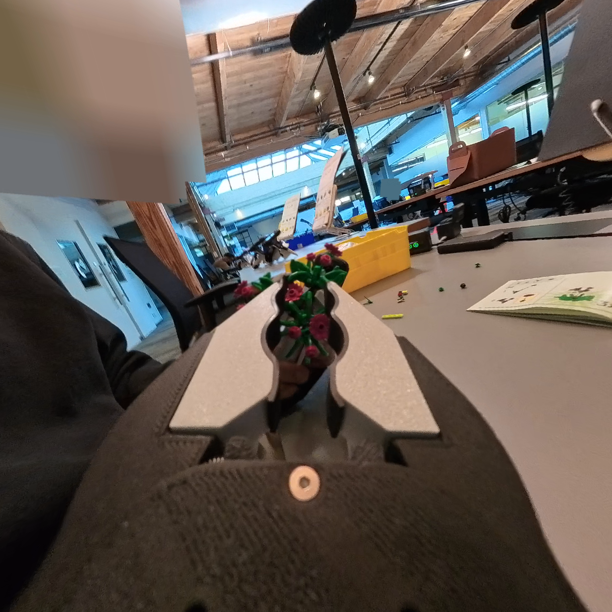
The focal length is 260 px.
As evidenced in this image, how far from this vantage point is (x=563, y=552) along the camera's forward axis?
114 mm

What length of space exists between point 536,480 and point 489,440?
0.134 metres

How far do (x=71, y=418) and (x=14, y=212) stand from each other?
4.721 m

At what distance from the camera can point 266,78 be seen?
4.180 m

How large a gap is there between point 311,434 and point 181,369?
186mm

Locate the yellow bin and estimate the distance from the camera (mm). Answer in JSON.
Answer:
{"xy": [374, 261], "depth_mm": 600}

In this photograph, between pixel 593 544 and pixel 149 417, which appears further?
pixel 593 544

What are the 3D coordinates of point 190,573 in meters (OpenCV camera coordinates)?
(-0.018, 0.041, 0.039)

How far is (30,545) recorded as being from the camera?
10.7cm

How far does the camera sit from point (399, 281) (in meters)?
0.565

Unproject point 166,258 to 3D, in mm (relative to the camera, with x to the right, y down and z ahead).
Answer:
(-987, -335, 1817)

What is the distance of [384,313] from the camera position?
0.427 meters

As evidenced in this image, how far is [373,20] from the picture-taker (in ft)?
10.729

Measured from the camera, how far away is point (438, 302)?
0.395 meters

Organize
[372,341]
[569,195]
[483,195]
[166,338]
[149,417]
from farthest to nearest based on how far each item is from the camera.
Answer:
[166,338] > [483,195] > [569,195] > [372,341] > [149,417]

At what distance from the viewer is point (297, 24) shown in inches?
55.81

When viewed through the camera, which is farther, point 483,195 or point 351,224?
point 351,224

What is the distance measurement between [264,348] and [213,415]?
0.027 meters
